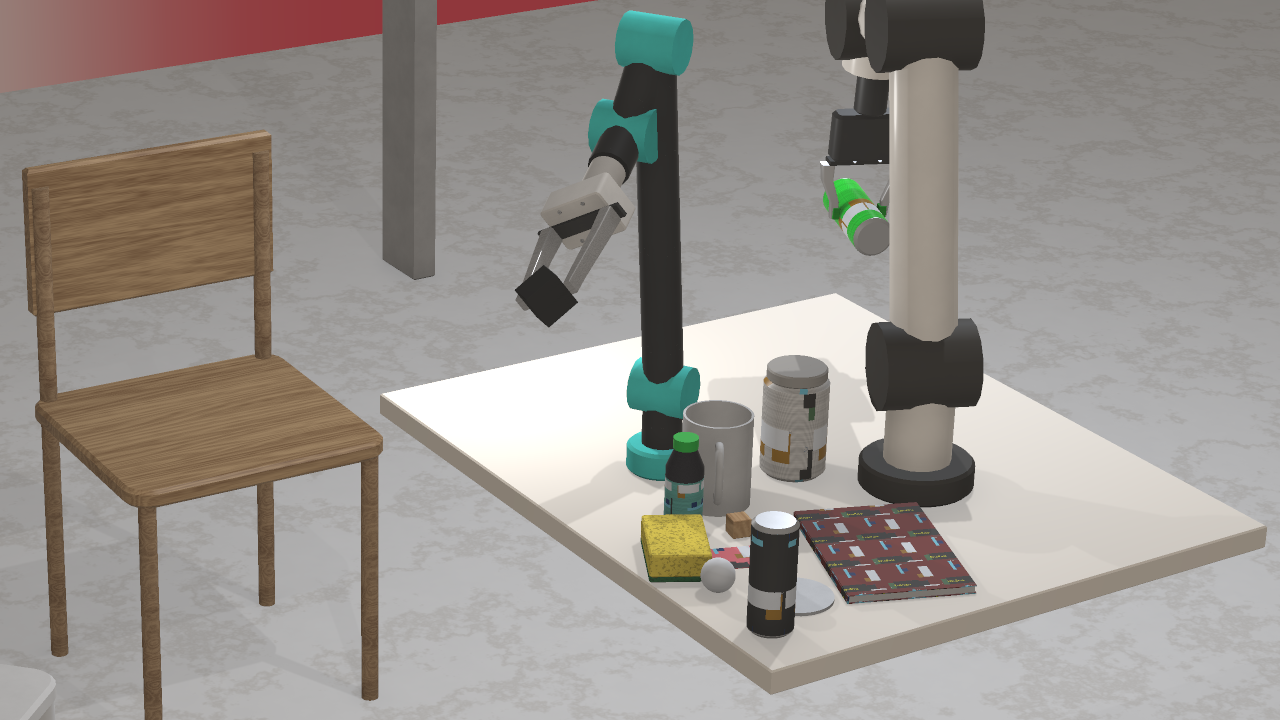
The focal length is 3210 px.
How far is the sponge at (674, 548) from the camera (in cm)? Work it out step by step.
True size ≈ 7.7 cm
Opposite edges: (642, 548), (709, 548)
Apparent size = 709 - 642 = 67 px
Distance from the camera = focal length * true size / apparent size = 3210 * 7.7 / 67 = 368.9 cm
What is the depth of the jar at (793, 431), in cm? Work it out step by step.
True size ≈ 15.3 cm
Opposite edges: (791, 481), (798, 355)
Apparent size = sqrt((798 - 791)^2 + (481 - 355)^2) = 126 px
Distance from the camera = focal length * true size / apparent size = 3210 * 15.3 / 126 = 389.8 cm
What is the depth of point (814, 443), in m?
3.89
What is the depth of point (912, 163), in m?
3.78
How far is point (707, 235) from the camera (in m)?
7.24
